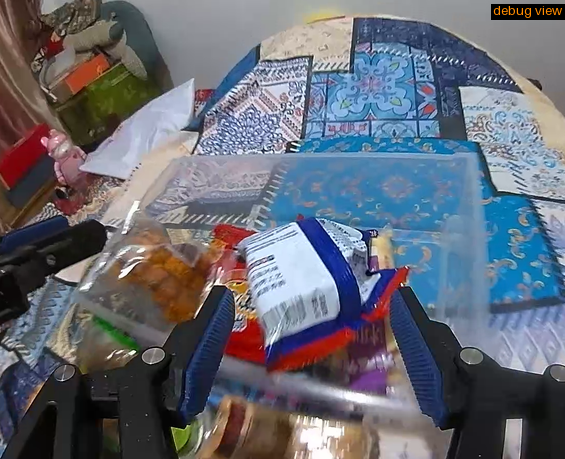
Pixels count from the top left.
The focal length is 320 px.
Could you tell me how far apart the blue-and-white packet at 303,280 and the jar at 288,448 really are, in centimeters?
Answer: 7.9 centimeters
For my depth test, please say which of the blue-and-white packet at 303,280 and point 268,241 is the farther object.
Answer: point 268,241
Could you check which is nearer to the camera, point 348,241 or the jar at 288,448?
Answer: the jar at 288,448
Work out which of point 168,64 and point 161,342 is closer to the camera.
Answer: point 161,342
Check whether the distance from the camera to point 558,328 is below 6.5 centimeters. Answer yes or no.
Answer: no
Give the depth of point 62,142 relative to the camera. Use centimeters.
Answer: 86.3 centimeters
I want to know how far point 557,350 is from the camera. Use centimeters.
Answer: 13.8 centimeters
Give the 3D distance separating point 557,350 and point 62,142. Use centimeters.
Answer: 122.4 centimeters
